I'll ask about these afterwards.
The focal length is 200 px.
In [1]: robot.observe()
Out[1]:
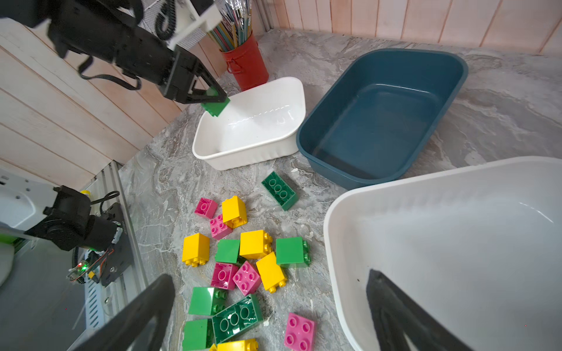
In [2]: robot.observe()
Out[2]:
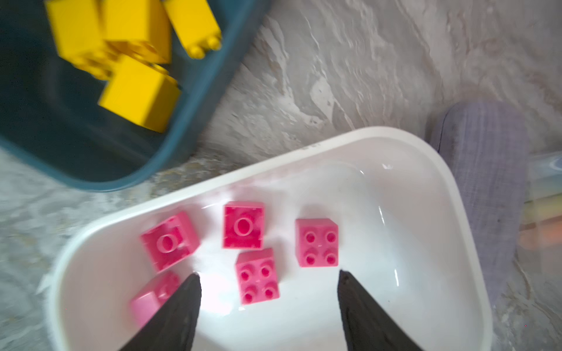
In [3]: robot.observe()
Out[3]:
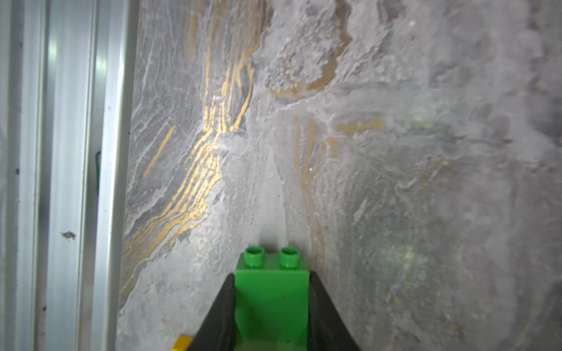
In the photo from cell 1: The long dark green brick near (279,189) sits 34.6 cm from the camera.
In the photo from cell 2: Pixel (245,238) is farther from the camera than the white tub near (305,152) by 4.5 cm.
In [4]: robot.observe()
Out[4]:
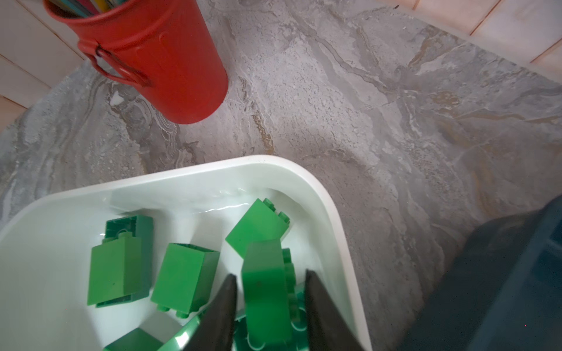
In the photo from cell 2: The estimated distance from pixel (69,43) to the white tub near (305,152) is 18.2 cm.
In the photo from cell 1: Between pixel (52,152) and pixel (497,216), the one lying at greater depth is pixel (52,152).
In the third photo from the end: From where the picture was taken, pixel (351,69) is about 17.8 cm away.
